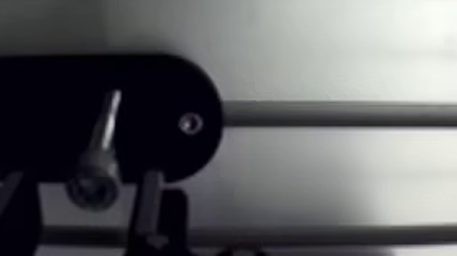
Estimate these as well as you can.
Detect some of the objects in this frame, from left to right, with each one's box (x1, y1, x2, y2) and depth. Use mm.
- silver metal bolt: [66, 90, 122, 210]; 179 mm
- silver metal bolt: [178, 112, 204, 136]; 216 mm

